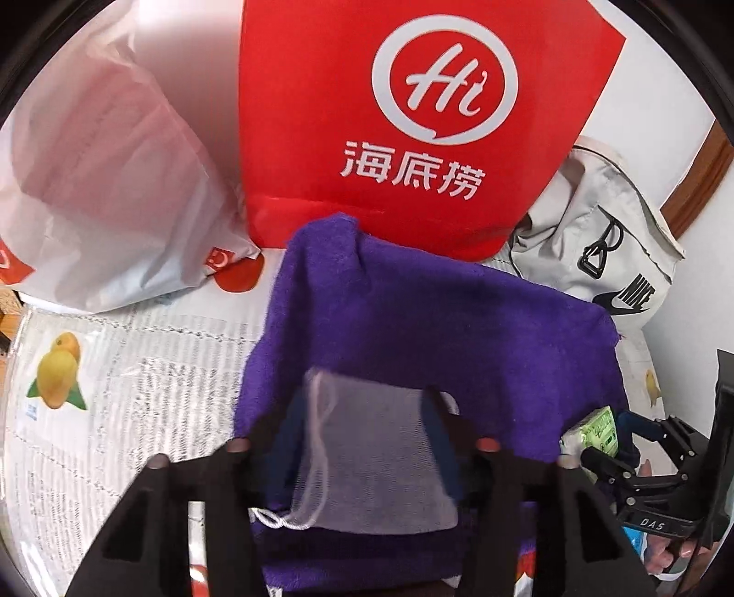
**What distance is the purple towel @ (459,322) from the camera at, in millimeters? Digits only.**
218

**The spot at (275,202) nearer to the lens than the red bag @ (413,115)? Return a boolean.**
false

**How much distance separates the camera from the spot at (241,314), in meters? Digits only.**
0.185

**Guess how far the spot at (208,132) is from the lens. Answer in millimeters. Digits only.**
140

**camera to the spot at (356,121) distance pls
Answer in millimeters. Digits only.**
130

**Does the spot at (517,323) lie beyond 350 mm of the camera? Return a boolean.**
false

